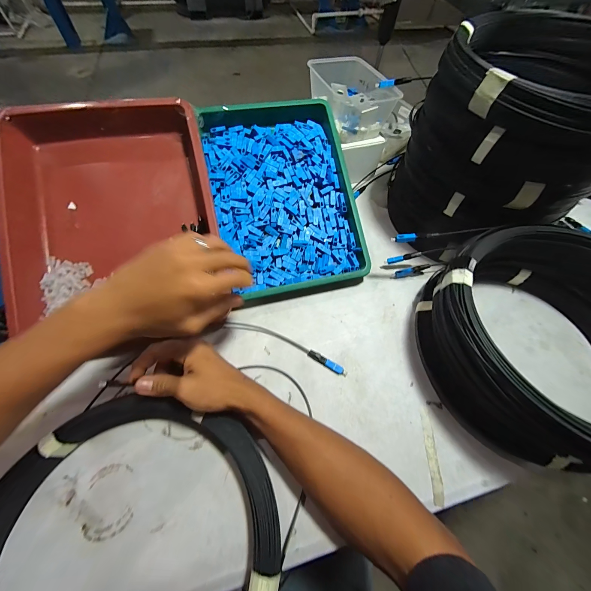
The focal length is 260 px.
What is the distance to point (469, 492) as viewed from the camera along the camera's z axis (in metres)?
0.294

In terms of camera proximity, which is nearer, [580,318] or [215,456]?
[215,456]

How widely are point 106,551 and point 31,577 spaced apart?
2.49 inches

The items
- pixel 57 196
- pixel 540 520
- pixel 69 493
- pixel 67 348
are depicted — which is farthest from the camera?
pixel 540 520

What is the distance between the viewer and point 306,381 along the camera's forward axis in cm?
35.1

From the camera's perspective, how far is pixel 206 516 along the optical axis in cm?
27.5

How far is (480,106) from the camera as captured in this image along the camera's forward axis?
287 millimetres

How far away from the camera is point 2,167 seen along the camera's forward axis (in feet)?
1.123

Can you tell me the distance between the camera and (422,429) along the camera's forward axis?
325mm

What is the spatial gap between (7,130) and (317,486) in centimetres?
59.3

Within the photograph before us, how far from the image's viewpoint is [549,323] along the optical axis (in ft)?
1.322

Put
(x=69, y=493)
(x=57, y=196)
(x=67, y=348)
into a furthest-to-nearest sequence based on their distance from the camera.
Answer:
(x=57, y=196), (x=69, y=493), (x=67, y=348)

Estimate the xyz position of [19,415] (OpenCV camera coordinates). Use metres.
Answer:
(-0.213, 0.093, 0.200)

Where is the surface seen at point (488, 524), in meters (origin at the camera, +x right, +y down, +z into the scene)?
(0.643, 0.762, 0.860)

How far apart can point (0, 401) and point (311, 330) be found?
1.022 ft

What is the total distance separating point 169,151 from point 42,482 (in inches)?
18.59

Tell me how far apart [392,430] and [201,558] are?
24.5cm

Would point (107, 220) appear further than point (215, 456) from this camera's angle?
Yes

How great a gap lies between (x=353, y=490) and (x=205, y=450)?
174 mm

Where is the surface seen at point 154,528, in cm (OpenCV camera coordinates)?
(-14.6, 24.1, 26.7)

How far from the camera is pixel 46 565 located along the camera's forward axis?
24.9 centimetres

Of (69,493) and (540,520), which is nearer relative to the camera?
(69,493)

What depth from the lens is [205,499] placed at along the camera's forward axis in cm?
28.3
